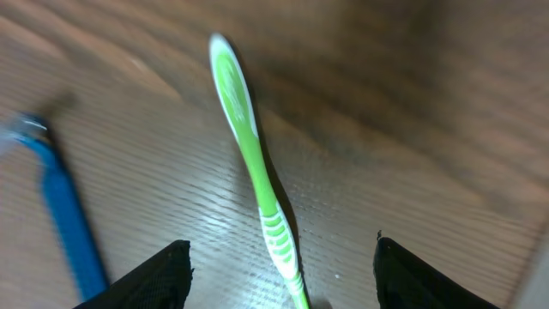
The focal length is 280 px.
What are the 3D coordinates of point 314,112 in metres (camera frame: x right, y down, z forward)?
(0.019, -0.021, 0.140)

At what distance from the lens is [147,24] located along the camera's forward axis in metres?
0.137

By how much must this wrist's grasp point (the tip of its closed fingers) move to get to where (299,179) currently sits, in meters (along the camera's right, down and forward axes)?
(0.013, -0.021, 0.050)

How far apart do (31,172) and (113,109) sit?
59 millimetres

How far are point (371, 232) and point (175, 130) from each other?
0.116 m

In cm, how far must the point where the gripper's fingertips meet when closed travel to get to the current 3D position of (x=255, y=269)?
6.5

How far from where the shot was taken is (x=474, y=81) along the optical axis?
135 millimetres

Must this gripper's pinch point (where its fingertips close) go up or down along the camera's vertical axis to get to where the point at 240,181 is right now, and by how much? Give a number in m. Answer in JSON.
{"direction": "up", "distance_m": 0.020}

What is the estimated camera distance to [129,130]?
14.5 centimetres

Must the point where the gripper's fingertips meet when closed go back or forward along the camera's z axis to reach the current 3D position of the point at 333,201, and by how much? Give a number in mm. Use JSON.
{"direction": "forward", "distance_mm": 52}

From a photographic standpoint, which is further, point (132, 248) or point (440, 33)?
point (132, 248)

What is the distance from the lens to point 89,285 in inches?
5.95

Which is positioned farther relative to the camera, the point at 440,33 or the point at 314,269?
the point at 314,269

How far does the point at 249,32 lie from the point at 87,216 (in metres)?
0.132

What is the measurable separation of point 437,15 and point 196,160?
0.452 ft

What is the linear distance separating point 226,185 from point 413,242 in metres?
0.104

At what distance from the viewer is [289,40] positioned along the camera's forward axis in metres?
0.135

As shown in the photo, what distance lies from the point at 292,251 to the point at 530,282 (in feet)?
0.412

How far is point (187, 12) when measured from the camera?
13.5 centimetres

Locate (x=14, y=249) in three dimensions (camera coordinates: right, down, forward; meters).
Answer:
(-0.146, 0.053, 0.154)

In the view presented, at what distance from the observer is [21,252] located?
6.09 inches

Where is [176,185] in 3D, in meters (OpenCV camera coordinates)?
(-0.053, 0.016, 0.148)

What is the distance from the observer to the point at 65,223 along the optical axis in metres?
0.147

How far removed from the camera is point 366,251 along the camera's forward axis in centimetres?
15.0
